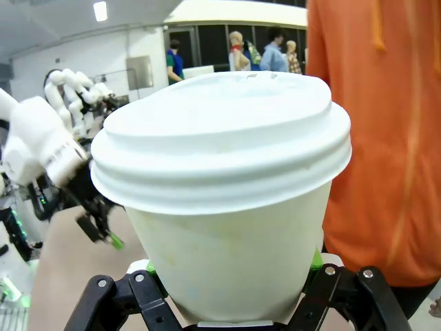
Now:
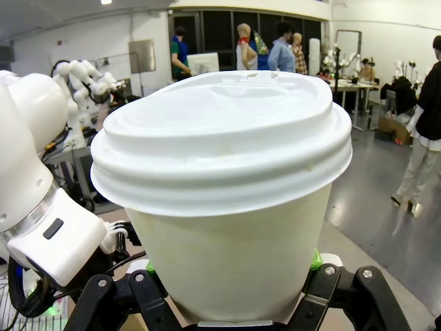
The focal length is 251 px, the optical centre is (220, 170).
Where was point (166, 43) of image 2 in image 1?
[162, 59]
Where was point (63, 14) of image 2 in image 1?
[60, 31]
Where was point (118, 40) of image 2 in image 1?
[115, 56]
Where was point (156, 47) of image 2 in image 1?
[152, 63]
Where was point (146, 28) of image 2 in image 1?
[142, 44]
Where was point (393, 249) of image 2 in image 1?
hidden
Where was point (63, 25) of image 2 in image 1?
[61, 42]
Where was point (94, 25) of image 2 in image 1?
[91, 42]
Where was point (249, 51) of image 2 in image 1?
[241, 58]
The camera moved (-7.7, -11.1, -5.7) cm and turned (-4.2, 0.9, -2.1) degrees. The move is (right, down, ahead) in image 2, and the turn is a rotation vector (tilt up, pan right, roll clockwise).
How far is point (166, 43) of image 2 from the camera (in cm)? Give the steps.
In image 1: (162, 59)
Lens distortion: too large to triangulate
Depth ≈ 566.8 cm
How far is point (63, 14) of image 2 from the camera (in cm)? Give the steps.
In image 1: (60, 31)
Lens distortion: too large to triangulate
Depth ≈ 381.5 cm
